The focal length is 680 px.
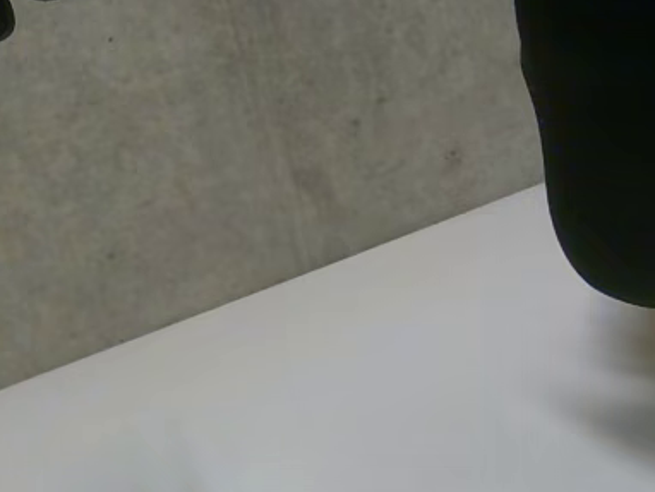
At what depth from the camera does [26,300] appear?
692 mm

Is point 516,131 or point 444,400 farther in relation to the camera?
point 516,131

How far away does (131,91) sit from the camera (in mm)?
671

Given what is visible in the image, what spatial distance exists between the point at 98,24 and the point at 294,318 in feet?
1.20

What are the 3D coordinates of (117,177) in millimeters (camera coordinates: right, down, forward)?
(-222, -72, 691)

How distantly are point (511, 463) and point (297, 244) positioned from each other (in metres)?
0.36

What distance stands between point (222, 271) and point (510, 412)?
0.35 m

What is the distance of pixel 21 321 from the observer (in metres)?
0.70

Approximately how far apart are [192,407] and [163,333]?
0.460ft

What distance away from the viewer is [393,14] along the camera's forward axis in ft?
2.48

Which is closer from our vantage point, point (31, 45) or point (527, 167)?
point (31, 45)

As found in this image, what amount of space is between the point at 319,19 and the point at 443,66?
16.4cm

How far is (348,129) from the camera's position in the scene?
30.51 inches

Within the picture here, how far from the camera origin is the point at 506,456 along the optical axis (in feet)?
1.69

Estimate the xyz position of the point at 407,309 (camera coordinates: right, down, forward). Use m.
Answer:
(0.078, 0.063, 0.701)

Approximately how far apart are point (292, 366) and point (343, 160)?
0.838ft

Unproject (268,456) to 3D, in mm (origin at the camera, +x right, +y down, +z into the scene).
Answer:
(-49, 170, 557)

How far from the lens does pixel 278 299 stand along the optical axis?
0.77 m

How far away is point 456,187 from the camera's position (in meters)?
0.85

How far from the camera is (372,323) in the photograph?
0.69 meters
